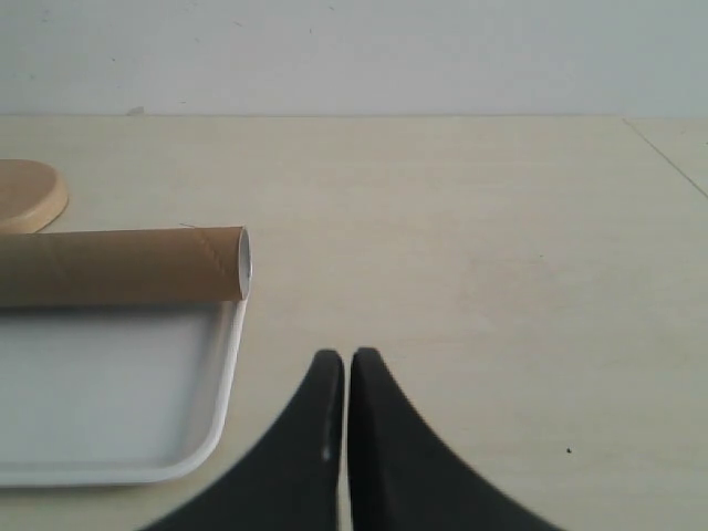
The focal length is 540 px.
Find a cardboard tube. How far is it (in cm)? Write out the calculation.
Location: (195, 264)
Endpoints: (124, 231), (126, 303)
Apparent size = √((126 - 124)² + (303 - 231)²) = 72 px
Real size ≈ 4.7 cm
Distance = focal length × real size / apparent size = 540 × 4.7 / 72 = 35.2 cm
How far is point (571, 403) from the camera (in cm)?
32.7
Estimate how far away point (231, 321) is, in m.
0.375
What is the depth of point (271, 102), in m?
0.648
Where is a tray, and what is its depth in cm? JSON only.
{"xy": [114, 393], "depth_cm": 32.8}
